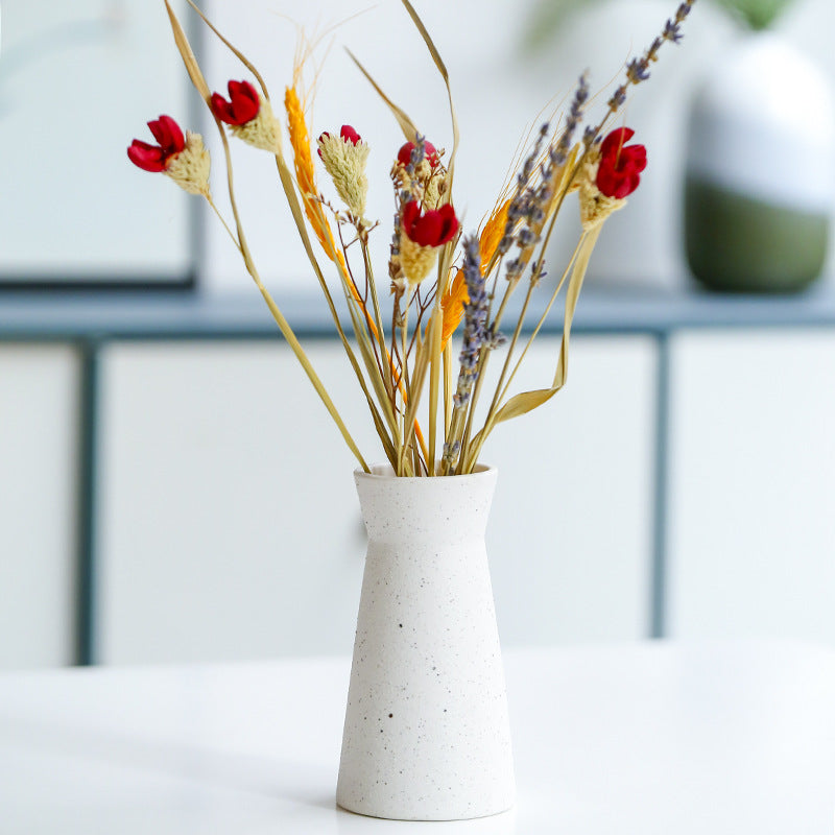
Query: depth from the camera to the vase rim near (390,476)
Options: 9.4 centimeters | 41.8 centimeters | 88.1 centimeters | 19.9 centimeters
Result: 88.1 centimeters
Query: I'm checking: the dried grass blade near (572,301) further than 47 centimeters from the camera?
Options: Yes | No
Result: Yes
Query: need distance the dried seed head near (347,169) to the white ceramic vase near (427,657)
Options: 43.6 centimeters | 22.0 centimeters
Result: 22.0 centimeters
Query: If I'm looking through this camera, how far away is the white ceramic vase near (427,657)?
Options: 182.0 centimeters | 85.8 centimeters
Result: 85.8 centimeters
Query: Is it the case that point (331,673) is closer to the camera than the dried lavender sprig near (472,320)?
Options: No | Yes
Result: No
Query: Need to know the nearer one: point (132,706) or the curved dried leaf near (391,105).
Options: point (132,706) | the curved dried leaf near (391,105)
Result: the curved dried leaf near (391,105)
